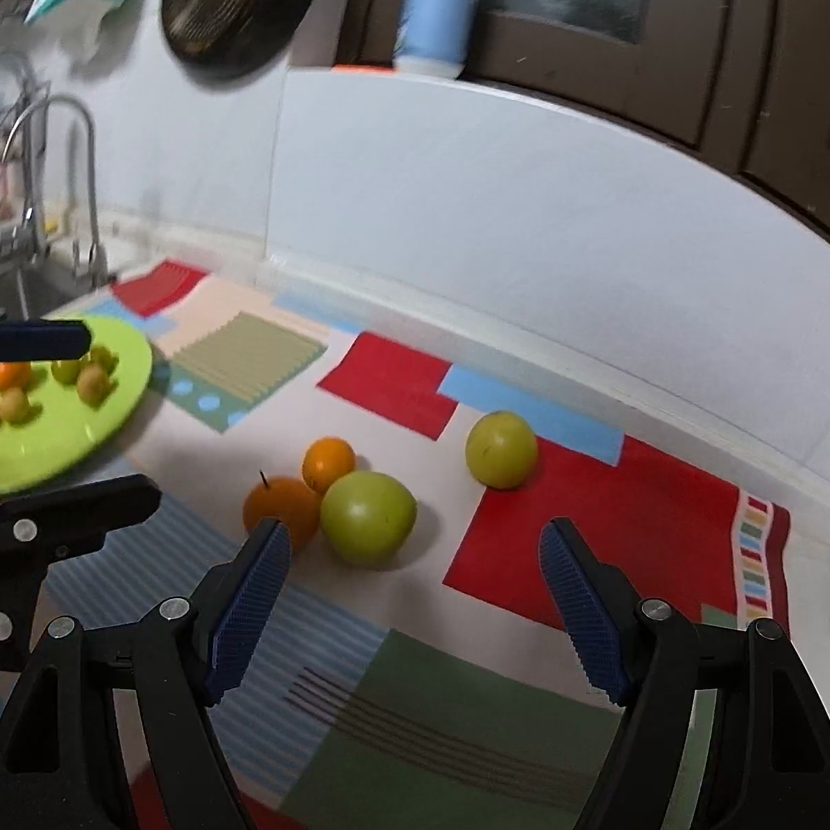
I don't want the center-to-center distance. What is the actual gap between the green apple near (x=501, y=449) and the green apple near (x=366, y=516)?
7.5 cm
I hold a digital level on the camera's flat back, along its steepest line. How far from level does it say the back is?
51°
